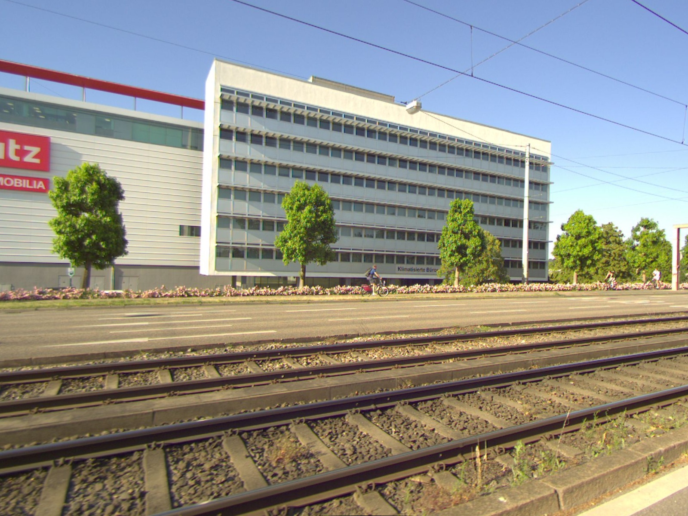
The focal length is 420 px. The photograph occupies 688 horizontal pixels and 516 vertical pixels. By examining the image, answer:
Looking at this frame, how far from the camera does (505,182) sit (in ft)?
235

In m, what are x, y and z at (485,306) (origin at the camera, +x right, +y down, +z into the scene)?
(5.98, 1.96, 17.50)

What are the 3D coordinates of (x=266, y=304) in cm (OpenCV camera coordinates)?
(-318, 186, 1780)

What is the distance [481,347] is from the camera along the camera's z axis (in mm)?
7860

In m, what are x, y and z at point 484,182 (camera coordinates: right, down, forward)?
(23.60, -12.23, 69.71)

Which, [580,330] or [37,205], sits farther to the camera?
[37,205]

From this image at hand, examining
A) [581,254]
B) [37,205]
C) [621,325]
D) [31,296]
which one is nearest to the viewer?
[621,325]

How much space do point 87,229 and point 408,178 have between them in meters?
45.3

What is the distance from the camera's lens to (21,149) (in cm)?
5702

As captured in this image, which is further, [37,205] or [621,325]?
[37,205]

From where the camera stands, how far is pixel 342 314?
14054mm

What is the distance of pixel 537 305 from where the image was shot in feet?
58.7

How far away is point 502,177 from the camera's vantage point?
71452 mm

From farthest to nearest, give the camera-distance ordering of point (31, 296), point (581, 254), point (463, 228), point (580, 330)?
1. point (581, 254)
2. point (463, 228)
3. point (31, 296)
4. point (580, 330)

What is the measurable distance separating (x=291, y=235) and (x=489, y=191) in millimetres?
51493

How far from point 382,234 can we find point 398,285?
1301 inches

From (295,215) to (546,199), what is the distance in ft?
206

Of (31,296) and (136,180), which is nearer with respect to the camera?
(31,296)

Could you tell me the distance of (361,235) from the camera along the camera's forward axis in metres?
59.6

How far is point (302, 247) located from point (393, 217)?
36.6 m

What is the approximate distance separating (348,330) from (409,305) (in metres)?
7.61

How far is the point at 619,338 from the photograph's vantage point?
31.9ft

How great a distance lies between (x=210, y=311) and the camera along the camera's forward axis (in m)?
14.6
